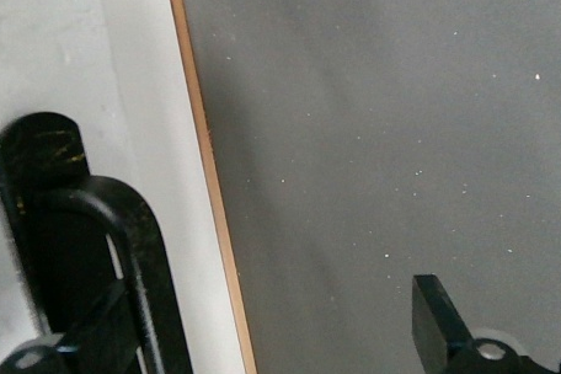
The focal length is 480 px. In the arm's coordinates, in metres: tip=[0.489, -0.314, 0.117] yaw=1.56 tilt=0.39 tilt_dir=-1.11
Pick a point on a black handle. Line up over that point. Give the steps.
Black handle: at (95, 222)
Spot straight below the gripper: (362, 183)
Gap right in the image ~ -0.042 m
Gap up in the image ~ 0.042 m (measured in the arm's xy plane; from this camera angle, the point appears below the landing spot)
Image right, in the arm's axes = (cos(yaw), sin(yaw)) = (cos(1.56), sin(1.56)) = (0.011, 1.000)
Image up, in the arm's axes = (-sin(yaw), cos(yaw)) = (-1.000, 0.011)
Move = gap right * image right + gap up * image up = -0.042 * (0.011, 1.000) + 0.042 * (-1.000, 0.011) = (-0.042, -0.042) m
Goal = tip + move = (0.489, -0.314) + (-0.042, -0.042) = (0.447, -0.356) m
Length of the move = sqrt((-0.042)**2 + (-0.042)**2) = 0.059 m
Lined up before moving (within 0.02 m)? 0.059 >= 0.02, so no
